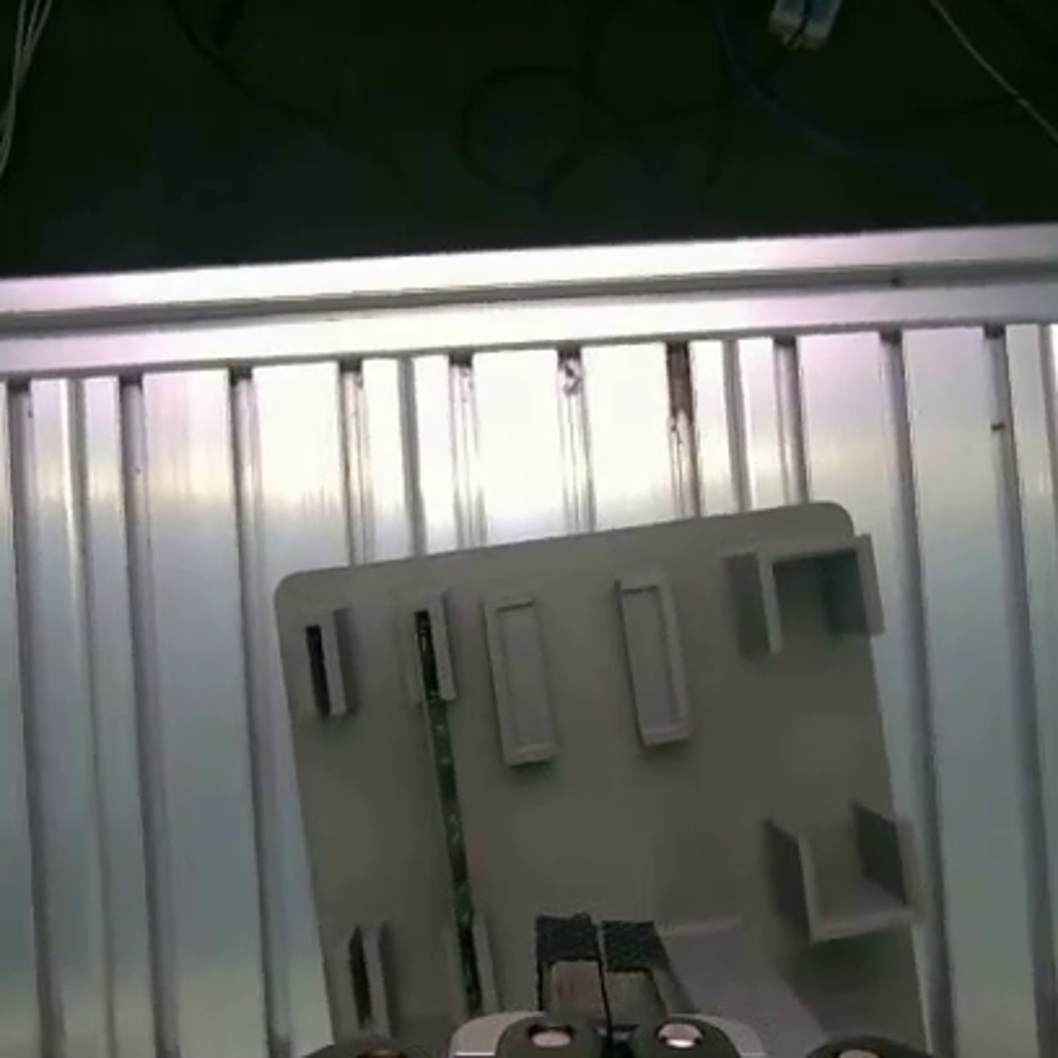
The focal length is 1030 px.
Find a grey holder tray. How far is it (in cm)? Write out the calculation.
Position in the image: (659, 688)
Edge pixels: (310, 845), (886, 768)
Size in the image = sqrt((886 - 310)^2 + (845 - 768)^2) = 581 px
Physical size: about 20.4 cm
Depth = focal length * physical size / size in the image = 1030 * 20.4 / 581 = 36.2 cm
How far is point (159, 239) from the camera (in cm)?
116.9
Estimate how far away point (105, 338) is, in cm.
36.9
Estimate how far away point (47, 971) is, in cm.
36.1
